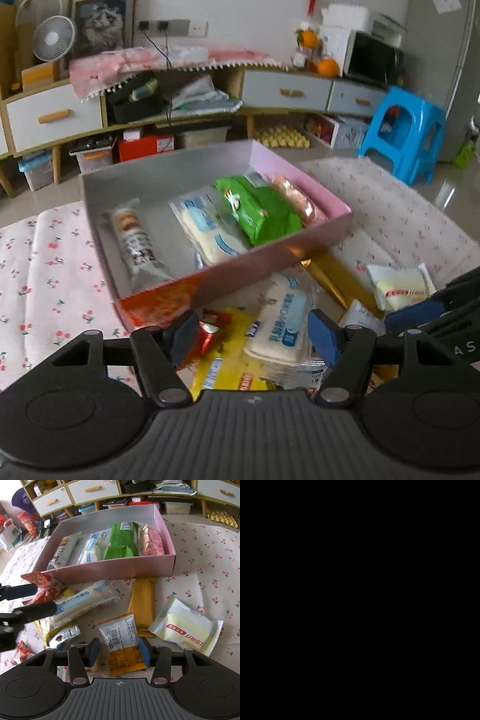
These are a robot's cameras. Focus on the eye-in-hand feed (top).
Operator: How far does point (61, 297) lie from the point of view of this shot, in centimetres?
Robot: 20.9 centimetres
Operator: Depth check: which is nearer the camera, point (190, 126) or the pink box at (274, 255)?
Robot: the pink box at (274, 255)
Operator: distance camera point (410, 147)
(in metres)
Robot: 1.072 metres
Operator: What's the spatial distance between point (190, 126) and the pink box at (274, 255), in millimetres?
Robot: 927 millimetres
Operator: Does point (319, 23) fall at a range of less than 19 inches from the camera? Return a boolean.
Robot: false
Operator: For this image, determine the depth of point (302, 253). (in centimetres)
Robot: 26.5 centimetres
